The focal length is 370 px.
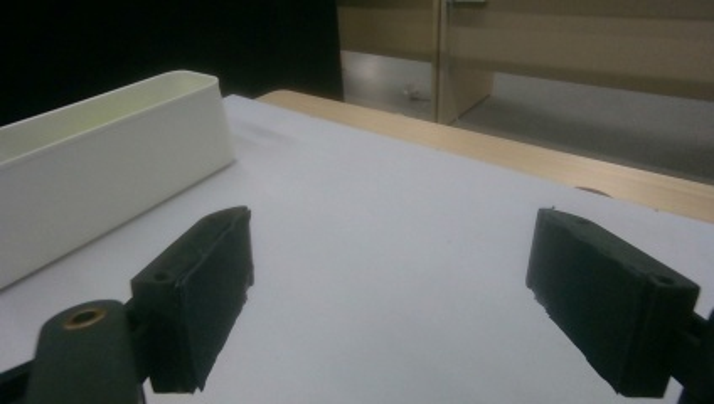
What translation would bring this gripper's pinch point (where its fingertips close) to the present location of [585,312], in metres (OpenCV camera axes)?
(0.036, 0.013, -0.041)

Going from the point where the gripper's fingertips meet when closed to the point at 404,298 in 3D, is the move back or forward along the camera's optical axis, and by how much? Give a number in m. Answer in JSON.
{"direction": "forward", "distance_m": 0.138}

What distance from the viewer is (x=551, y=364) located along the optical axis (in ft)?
0.672

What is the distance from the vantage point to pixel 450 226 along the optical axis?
0.305 metres

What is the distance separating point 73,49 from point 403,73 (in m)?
2.111

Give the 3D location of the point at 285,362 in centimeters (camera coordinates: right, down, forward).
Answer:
(-4.2, 9.7, 22.1)

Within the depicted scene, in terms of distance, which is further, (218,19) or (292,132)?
(218,19)

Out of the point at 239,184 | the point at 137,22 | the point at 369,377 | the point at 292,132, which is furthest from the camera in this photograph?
the point at 137,22

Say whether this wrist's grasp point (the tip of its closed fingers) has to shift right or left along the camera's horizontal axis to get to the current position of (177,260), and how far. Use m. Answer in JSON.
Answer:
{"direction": "left", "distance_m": 0.039}

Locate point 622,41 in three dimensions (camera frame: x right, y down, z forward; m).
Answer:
(0.934, -0.567, 1.269)

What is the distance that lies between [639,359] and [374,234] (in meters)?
0.248

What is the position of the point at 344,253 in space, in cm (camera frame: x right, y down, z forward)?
(-0.9, 4.0, 29.3)

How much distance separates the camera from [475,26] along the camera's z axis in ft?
5.152

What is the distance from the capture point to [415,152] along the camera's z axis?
16.13 inches

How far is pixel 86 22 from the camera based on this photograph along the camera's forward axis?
1.028m

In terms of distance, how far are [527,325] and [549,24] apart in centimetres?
152.9

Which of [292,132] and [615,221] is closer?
[615,221]

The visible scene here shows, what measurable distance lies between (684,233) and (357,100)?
2.278m

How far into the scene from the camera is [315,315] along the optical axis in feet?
0.810

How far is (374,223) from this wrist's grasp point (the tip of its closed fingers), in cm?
20.6

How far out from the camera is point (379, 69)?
2.826 metres

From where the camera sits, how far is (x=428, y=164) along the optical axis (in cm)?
38.8

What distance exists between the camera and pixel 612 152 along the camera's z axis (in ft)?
5.445

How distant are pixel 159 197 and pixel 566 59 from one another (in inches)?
61.62

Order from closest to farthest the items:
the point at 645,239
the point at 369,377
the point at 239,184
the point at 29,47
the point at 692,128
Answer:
1. the point at 369,377
2. the point at 645,239
3. the point at 239,184
4. the point at 29,47
5. the point at 692,128

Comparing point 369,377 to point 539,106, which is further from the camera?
point 539,106

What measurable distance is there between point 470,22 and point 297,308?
166.5 centimetres
